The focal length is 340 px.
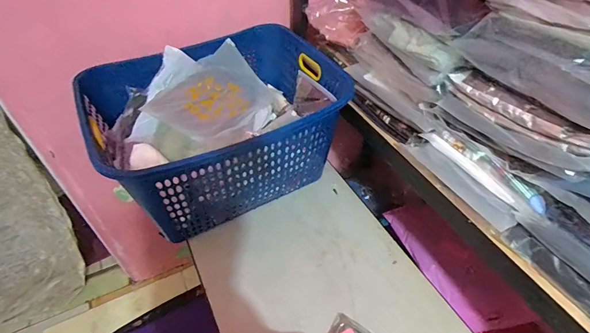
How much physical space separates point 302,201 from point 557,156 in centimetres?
54.7

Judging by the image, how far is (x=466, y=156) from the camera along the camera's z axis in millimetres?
670

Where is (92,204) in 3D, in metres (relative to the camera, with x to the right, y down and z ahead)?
(-0.673, 0.125, 1.120)

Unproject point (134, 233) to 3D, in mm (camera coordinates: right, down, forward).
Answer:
(-604, 249, 1268)

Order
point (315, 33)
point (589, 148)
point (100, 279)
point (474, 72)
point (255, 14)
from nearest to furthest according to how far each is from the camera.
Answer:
point (589, 148) < point (474, 72) < point (315, 33) < point (255, 14) < point (100, 279)

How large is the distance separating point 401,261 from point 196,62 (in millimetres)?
721

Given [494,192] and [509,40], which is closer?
[509,40]

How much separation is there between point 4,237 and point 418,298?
1.37m

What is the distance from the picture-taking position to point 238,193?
751 mm

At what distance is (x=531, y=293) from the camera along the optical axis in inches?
40.73

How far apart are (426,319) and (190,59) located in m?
0.83

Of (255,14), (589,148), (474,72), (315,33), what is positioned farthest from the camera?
(255,14)

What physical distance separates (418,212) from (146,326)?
3.717 feet

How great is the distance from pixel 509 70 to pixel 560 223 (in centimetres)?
27.5

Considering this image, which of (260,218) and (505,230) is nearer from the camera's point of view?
(505,230)

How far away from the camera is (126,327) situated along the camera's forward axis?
4.313 ft

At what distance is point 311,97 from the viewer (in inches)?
34.80

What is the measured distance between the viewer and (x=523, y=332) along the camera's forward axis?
3.338ft

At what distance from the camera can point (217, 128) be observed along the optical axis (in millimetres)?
815

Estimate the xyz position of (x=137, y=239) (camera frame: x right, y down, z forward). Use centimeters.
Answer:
(-60.6, 28.1, 129.5)

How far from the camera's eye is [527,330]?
40.07 inches

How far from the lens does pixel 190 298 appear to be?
1.41 metres

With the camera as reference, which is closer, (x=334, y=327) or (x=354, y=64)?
(x=334, y=327)
